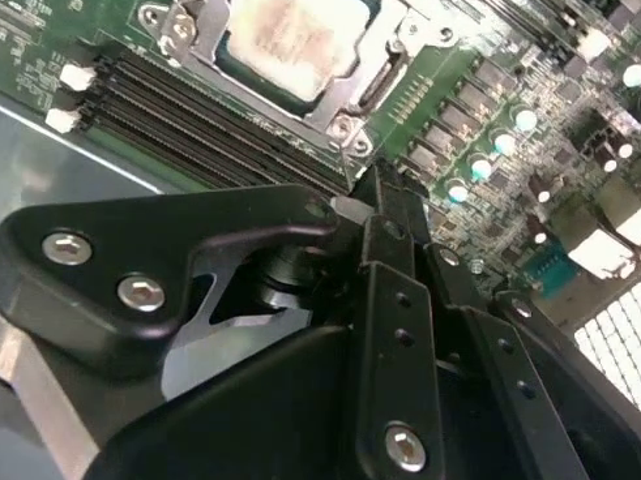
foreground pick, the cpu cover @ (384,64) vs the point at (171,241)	point at (171,241)
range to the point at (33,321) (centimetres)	6.9
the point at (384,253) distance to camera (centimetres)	10.7
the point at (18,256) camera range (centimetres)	6.7
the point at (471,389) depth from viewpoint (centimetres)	8.6
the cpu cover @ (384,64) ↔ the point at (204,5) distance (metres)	0.068
